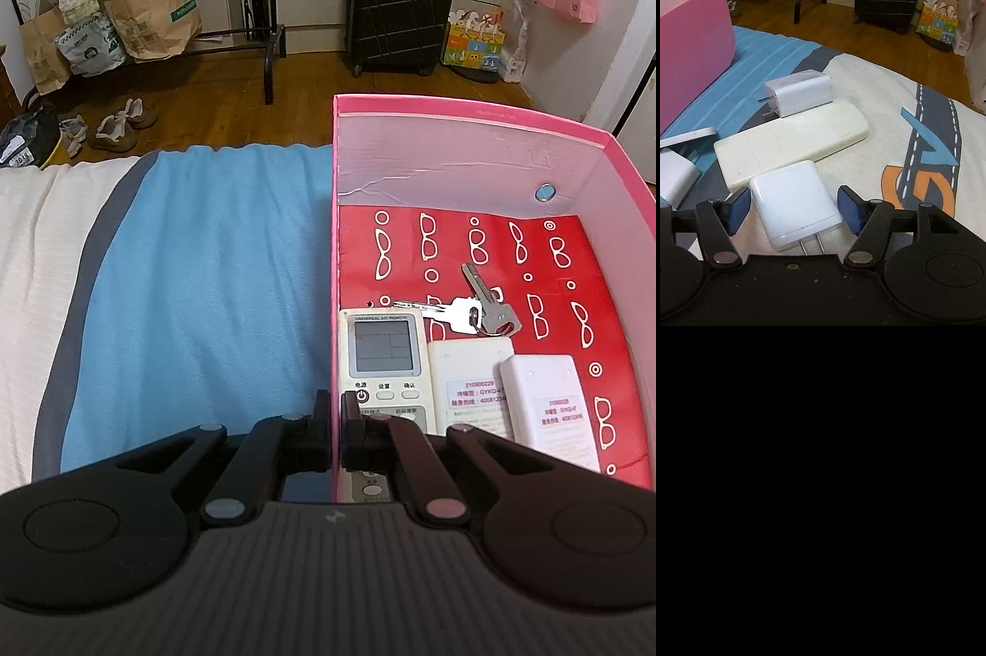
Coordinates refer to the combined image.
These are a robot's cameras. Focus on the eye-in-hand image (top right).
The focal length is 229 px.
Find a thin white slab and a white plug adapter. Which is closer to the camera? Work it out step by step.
Thin white slab: pixel (673, 141), depth ~ 17.7 cm
White plug adapter: pixel (795, 199), depth ~ 15.1 cm
Comparison: 15.1 < 17.7
Closer to the camera: white plug adapter
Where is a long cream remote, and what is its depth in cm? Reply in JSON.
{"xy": [792, 144], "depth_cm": 19.2}
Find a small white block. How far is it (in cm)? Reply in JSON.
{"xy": [671, 175], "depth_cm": 17.1}
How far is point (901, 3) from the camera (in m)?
1.009
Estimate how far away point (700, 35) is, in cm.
21.0
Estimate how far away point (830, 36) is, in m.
1.120
